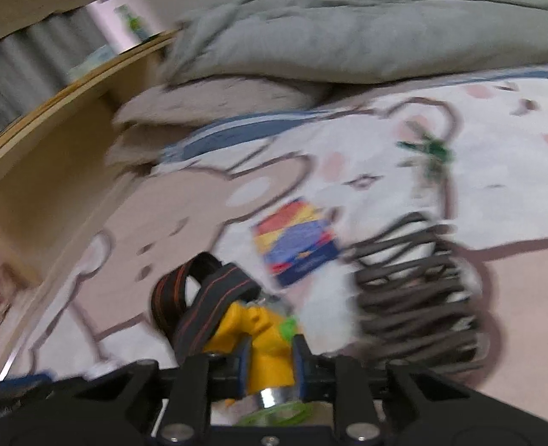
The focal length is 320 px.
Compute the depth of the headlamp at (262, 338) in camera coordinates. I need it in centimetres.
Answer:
I'd estimate 11.9 centimetres.
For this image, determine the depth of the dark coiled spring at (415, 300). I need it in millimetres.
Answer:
About 140 millimetres from the camera.
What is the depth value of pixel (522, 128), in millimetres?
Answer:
I'd estimate 238 millimetres.
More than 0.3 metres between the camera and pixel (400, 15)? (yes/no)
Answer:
Yes
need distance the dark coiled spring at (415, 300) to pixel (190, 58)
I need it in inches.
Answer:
I get 22.6 inches.
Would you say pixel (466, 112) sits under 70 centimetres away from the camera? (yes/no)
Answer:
Yes
